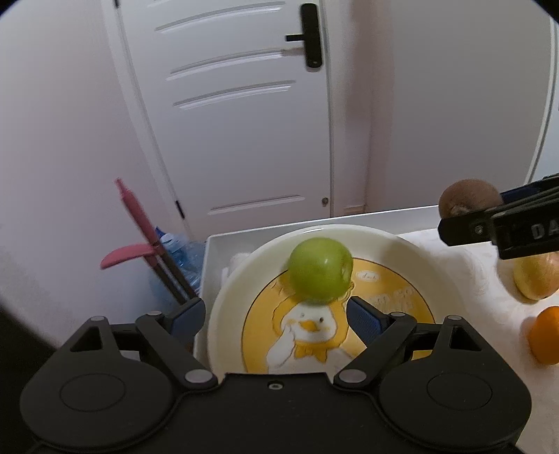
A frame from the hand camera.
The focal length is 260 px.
Should a gripper that must stay clear of the green apple avoid moving left from the brown kiwi, as seen by the camera?
yes
To get the green apple sliding toward the brown kiwi, which side of it do I hit, left or right, camera view?
left
Making a collage where they overlap and the real depth order is kept, which of the brown kiwi or the green apple goes in front?
the brown kiwi
